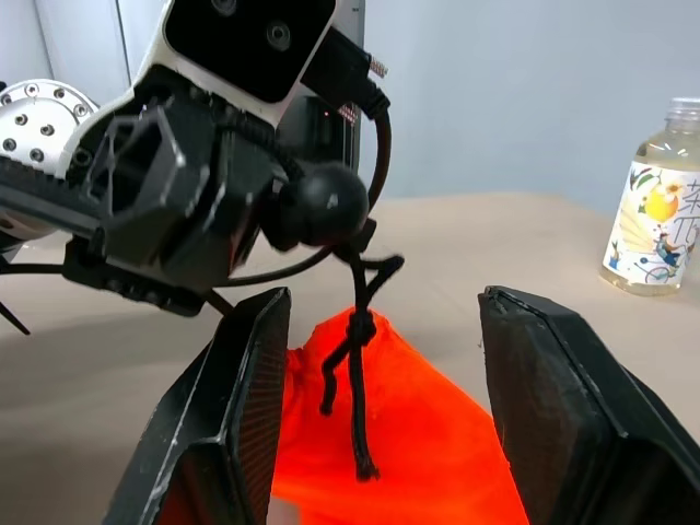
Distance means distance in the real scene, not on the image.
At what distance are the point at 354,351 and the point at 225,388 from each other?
0.121 metres

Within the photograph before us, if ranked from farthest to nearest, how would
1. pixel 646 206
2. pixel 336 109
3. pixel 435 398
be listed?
1. pixel 646 206
2. pixel 435 398
3. pixel 336 109

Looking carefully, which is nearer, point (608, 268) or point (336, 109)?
point (336, 109)

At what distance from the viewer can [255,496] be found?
0.214 feet

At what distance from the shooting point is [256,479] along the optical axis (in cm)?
6.6

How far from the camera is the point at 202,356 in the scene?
0.072m

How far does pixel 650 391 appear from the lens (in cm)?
6.2

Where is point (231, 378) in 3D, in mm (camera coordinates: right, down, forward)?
(-17, 18, 66)

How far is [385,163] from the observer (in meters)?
0.175

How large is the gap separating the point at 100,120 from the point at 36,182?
0.031 meters

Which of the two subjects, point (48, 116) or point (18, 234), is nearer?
point (18, 234)

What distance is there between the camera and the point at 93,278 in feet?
0.403

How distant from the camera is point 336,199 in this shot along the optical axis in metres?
0.089

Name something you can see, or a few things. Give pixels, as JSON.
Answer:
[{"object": "orange pouch", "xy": [411, 448]}]

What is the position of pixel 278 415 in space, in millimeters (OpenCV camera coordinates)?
(-13, 30, 83)

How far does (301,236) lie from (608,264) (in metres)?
0.417

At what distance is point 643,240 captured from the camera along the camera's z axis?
0.378m

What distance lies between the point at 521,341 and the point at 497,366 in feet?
0.047
